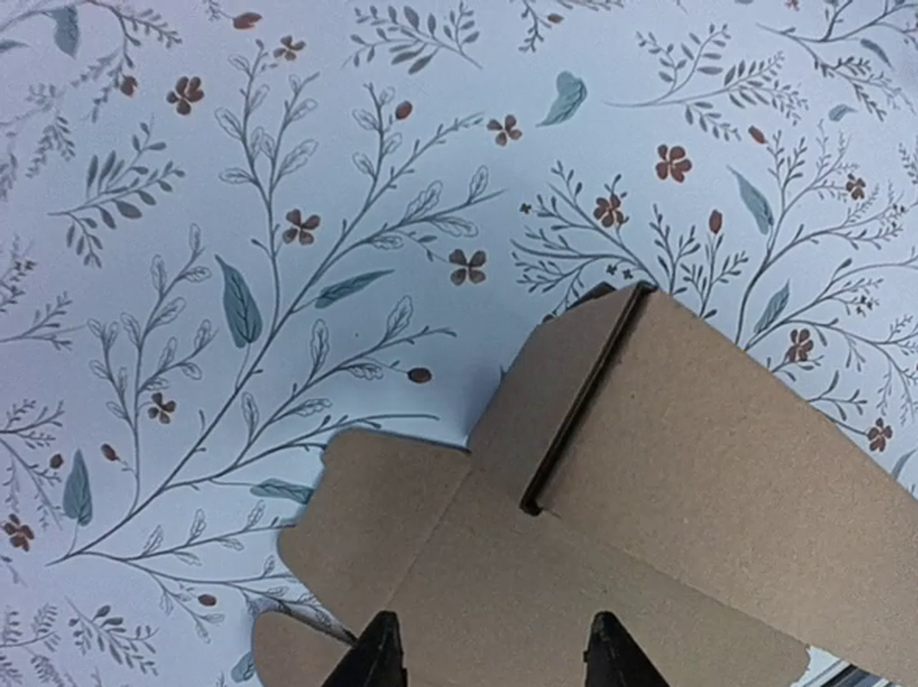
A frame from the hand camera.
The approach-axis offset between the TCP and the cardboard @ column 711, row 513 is 16 millimeters.
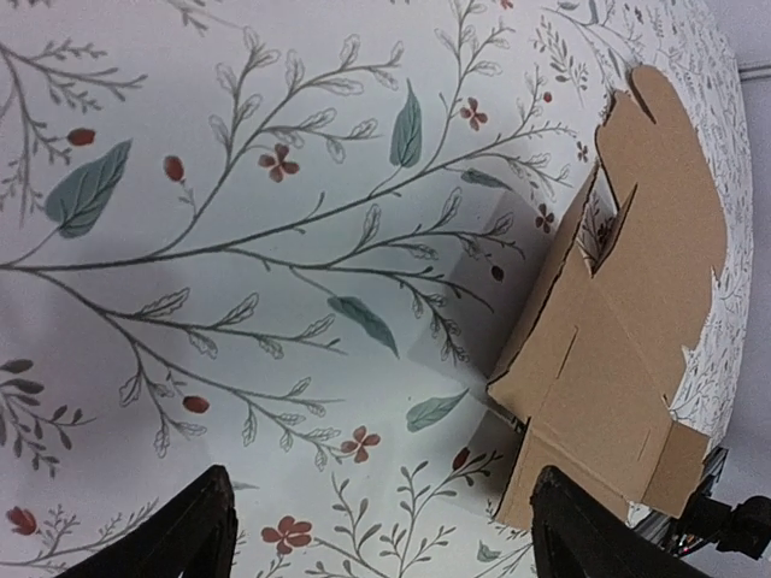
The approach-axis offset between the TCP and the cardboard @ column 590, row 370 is 112 millimeters.
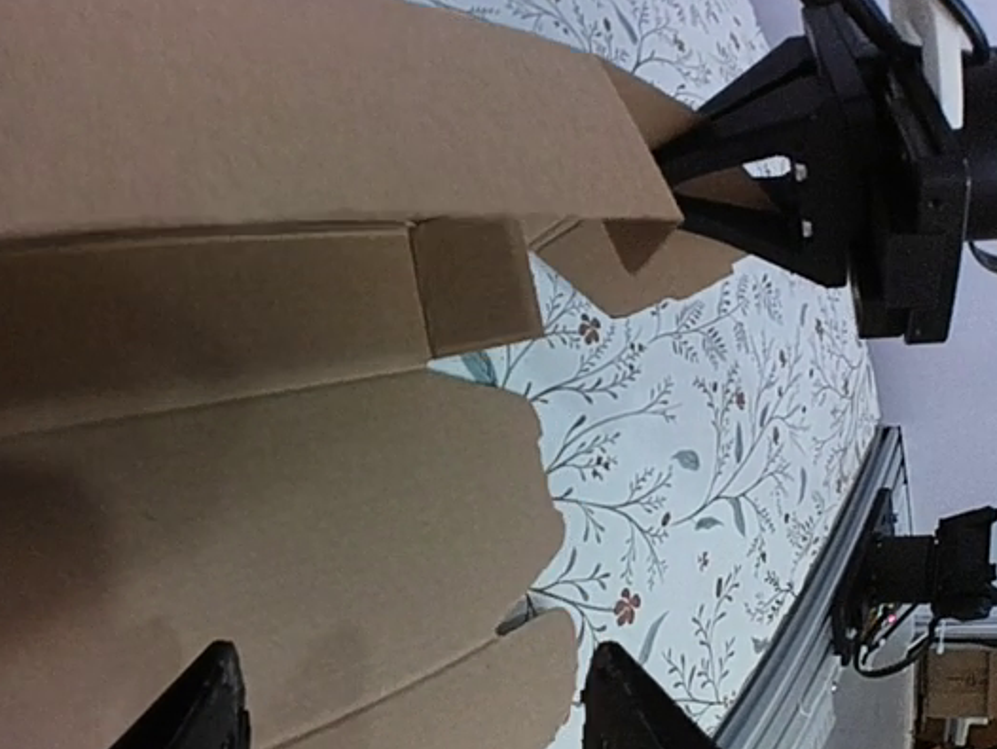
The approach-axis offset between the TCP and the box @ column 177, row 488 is 62 millimeters.
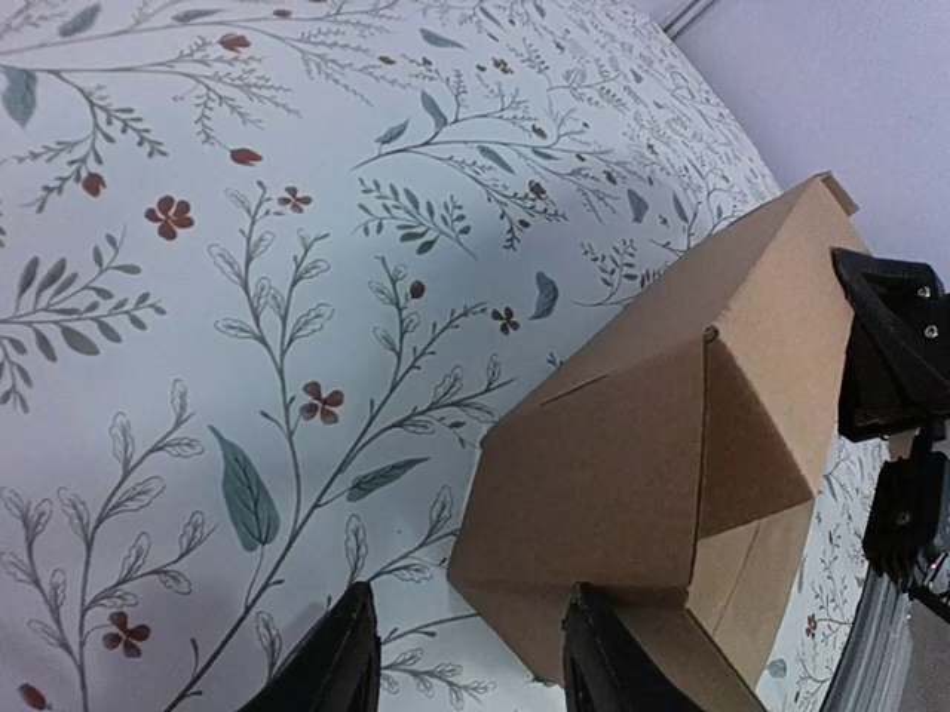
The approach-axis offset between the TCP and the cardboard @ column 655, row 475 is 14 millimeters.
